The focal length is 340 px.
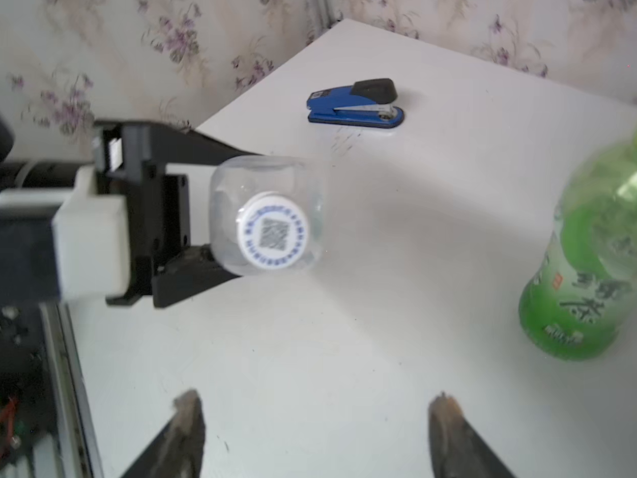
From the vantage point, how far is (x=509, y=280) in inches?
13.79

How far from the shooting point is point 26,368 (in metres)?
0.41

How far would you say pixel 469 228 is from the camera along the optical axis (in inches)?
15.38

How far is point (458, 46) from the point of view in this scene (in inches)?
22.73

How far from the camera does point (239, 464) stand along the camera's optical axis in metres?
0.32

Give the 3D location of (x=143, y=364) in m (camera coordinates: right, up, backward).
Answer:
(-0.206, -0.136, -0.404)

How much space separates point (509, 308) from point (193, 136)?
1.032ft

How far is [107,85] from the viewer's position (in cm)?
59.9

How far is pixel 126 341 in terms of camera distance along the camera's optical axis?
0.43m

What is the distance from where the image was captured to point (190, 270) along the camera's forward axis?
0.663 feet

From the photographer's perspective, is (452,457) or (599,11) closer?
(452,457)

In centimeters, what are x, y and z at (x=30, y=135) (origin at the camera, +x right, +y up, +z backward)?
(-49.8, 16.7, -56.8)

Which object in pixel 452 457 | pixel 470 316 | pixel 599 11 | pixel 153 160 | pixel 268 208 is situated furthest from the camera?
pixel 599 11

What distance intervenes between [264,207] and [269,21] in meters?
0.72

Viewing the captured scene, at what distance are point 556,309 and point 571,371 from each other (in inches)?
3.09

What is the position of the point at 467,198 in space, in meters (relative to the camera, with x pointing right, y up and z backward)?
(0.178, 0.046, -0.412)

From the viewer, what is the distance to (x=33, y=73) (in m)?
0.53

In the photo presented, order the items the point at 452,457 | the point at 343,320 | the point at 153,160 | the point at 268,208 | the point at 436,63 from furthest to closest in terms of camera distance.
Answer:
the point at 436,63
the point at 343,320
the point at 153,160
the point at 268,208
the point at 452,457

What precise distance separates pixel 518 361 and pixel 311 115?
1.387ft

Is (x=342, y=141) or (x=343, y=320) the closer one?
(x=343, y=320)

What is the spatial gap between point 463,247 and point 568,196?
17.8 centimetres

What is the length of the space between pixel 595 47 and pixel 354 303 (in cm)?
43.8
